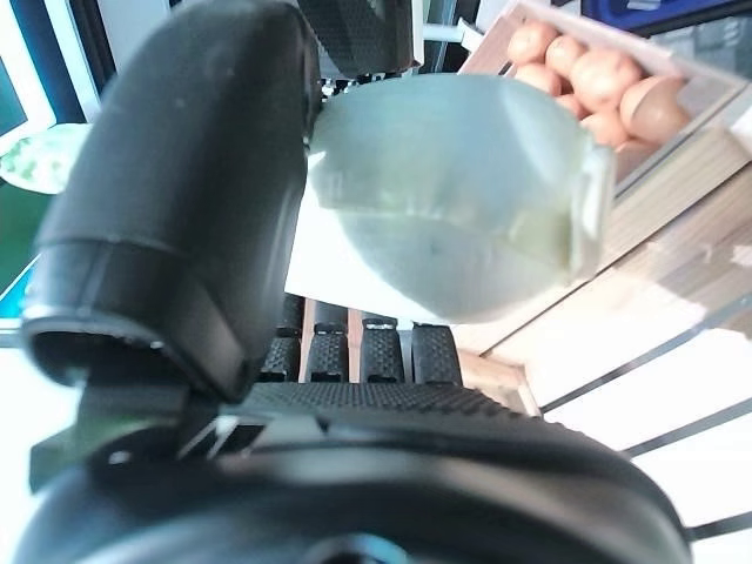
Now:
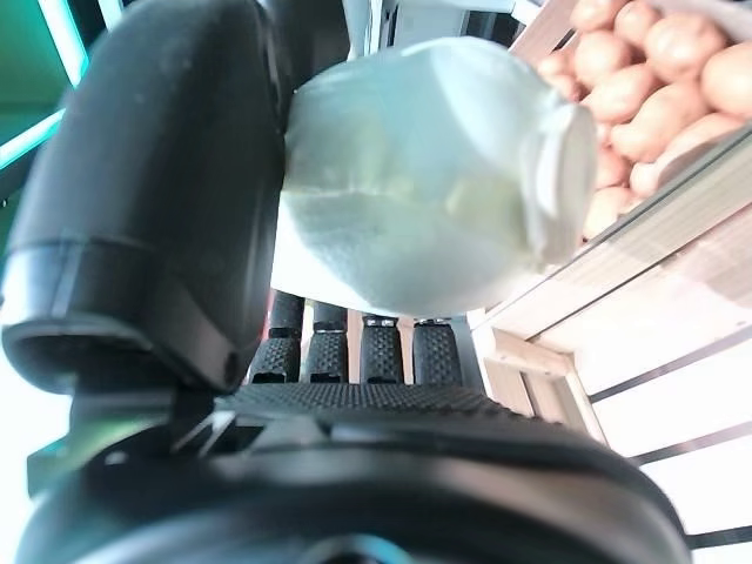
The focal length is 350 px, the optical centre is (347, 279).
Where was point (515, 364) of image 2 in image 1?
[469, 380]
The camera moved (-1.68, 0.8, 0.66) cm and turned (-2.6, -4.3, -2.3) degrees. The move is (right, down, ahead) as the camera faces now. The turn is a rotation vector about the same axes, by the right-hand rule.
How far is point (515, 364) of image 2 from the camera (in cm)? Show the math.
In image 1: (469, 380)
Lens distortion: small
Corrected for the turn = (469, 380) rotated by (2.6, 4.3, 2.3) degrees = (494, 371)
Disparity in x = 494 - 515 = -21 px
Pixels from centre = 494 - 347 = 147 px
Depth = (focal length * move right - pixels from centre * move ahead) / disparity = (350 * (-1.68) - 147 * 0.66) / (-21) = (-588 - 97.02) / (-21) = -685.02 / (-21) = 32.6 cm
